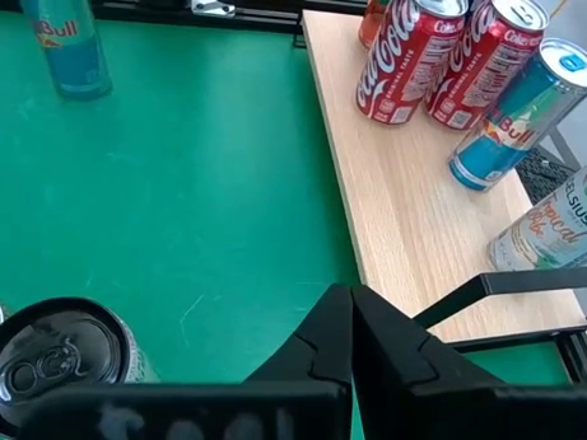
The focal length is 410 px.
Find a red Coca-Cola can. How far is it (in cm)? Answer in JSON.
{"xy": [423, 23], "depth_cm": 32.7}
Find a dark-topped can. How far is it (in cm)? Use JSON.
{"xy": [64, 343], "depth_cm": 16.5}
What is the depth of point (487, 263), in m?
0.37
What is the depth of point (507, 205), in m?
0.41
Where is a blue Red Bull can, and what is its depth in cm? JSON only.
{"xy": [558, 78], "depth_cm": 30.0}
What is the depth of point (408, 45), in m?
0.35
